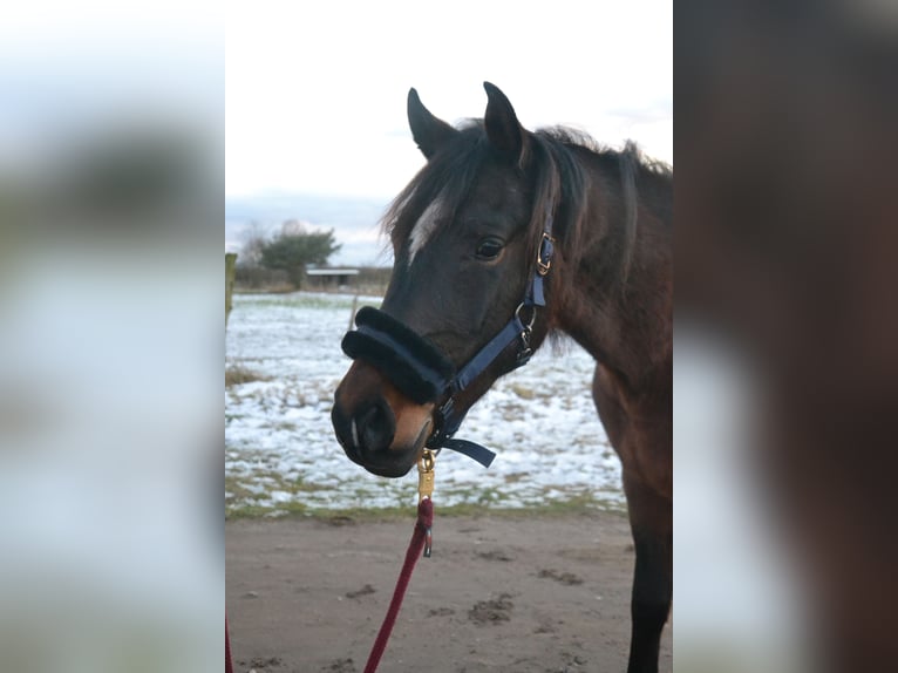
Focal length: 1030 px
the halter @ (436, 368)_width ... 0.27 m
the halter @ (436, 368) ↔ the brass snap clip @ (426, 475) distance ... 0.18 m
the brass snap clip depth (from camera) ... 1.67 m
